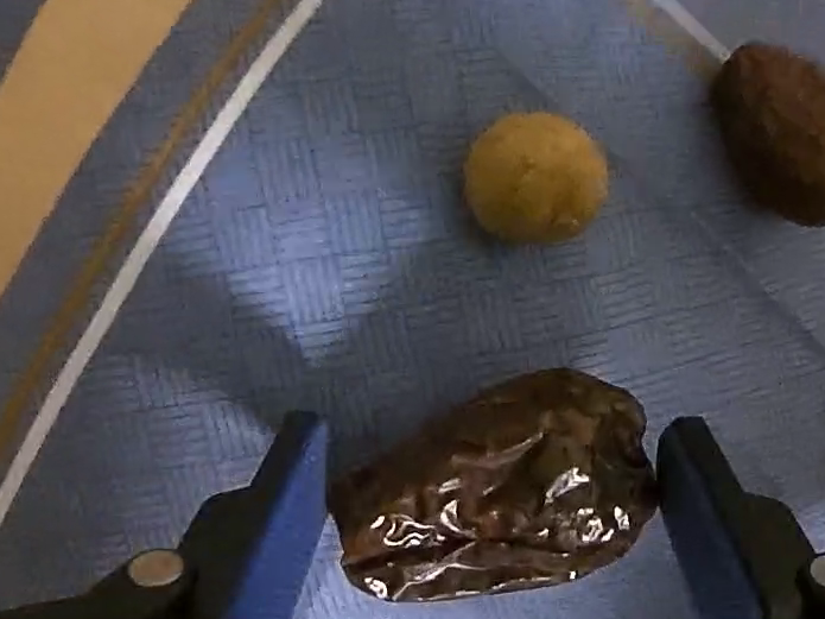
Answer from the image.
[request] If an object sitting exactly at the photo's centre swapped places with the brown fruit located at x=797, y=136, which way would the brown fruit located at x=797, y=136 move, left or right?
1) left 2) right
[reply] 1
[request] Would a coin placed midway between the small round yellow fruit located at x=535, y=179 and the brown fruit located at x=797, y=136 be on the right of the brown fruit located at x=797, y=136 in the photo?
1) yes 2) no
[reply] 2
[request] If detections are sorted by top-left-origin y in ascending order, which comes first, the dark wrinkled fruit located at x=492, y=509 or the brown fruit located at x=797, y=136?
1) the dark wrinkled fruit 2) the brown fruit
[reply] 2
